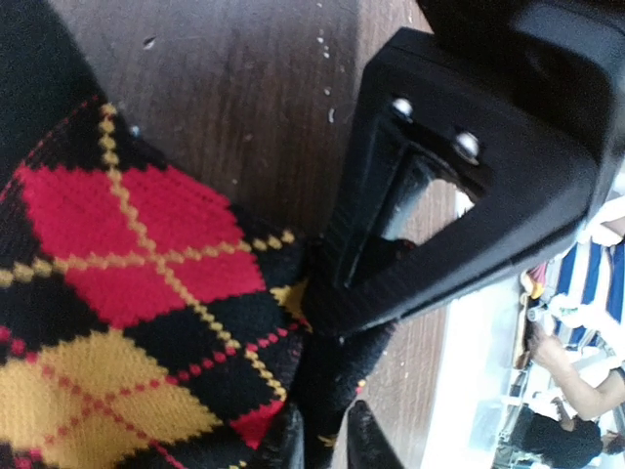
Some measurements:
A string stretched from the spot at pixel (398, 97) to the spot at pixel (420, 435) would measure 21 cm.
Relative to the camera, the spot at pixel (70, 449) sits at a depth of 4 cm.
In camera coordinates, the spot at pixel (350, 188) has a depth of 9 cm.
From the viewpoint, the spot at pixel (420, 435) is farther than the spot at pixel (562, 233) by approximately 12 cm.
The distance between the camera and the spot at pixel (174, 379) comes out to 6 cm.
distance from the spot at pixel (70, 449) to the spot at pixel (174, 379) is roughly 3 cm
The camera depth at the spot at pixel (506, 307) is 40 cm.
